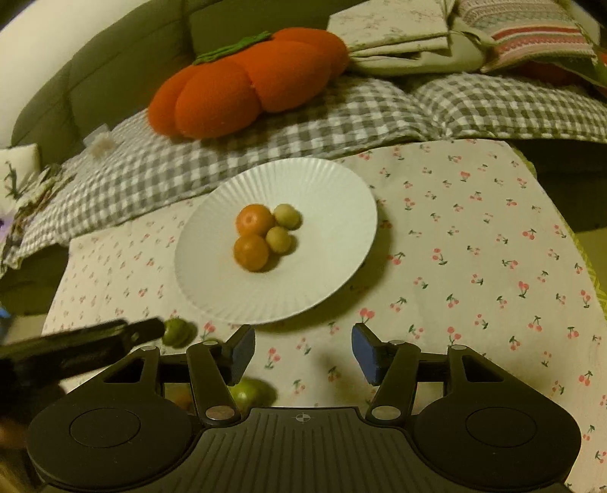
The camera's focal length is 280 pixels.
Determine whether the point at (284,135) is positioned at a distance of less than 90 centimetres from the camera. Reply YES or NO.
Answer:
YES.
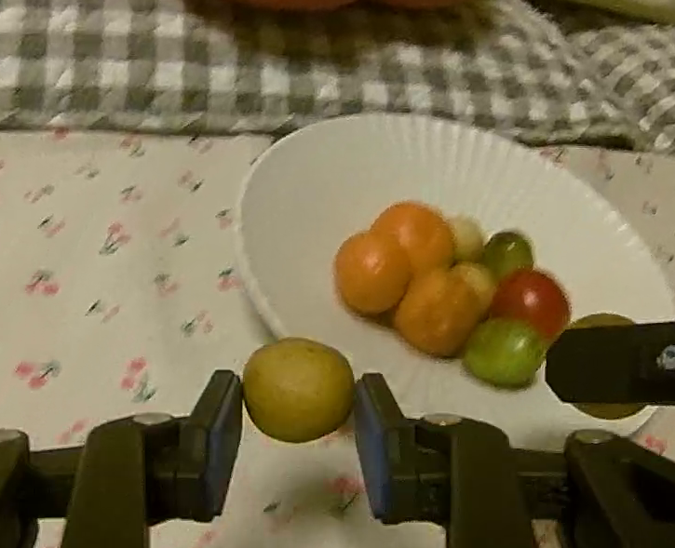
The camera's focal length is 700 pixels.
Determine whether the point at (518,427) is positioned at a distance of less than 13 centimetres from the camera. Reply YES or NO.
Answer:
NO.
